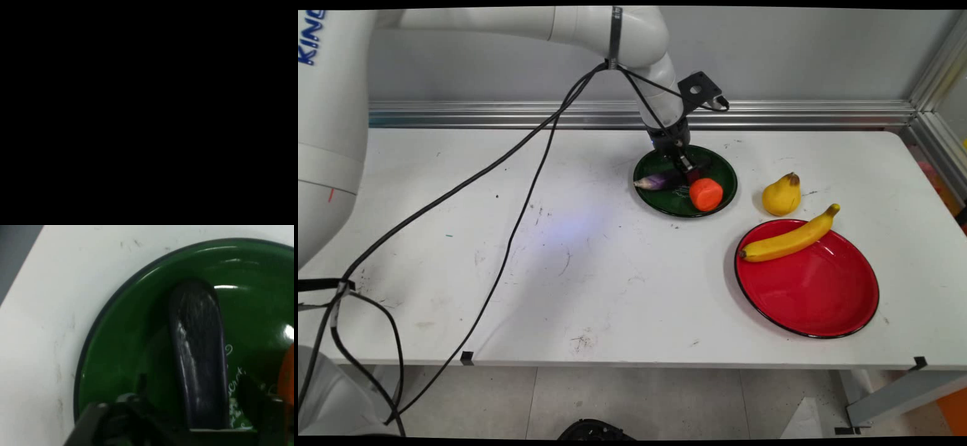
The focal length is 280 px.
1. I need to know which is nearer the camera, the eggplant at (198, 349) or point (87, 330).
The eggplant at (198, 349).
2. What depth does the camera see point (78, 347) at? Roughly is fine. Say it as you would aloud.
Twenty-three centimetres.
3. If I drew a straight line from the eggplant at (198, 349) to the green plate at (115, 344), how long would it be? Roughly is fine. Say it as you would aloud.
Seven centimetres.
4. Can you tell if the green plate at (115, 344) is more than 51 centimetres away from the camera?
No.
5. What distance separates point (146, 320) from point (87, 330)? Roughly is fine. Say it as you would aloud.
Five centimetres.
6. how far apart point (78, 347) and point (24, 259)
Roughly is fine. Say it as you would aloud.
Nine centimetres.
7. When you look at this picture and think about how far things are from the camera, which would you say is nearer, point (24, 259) or point (189, 341)?
Point (189, 341).
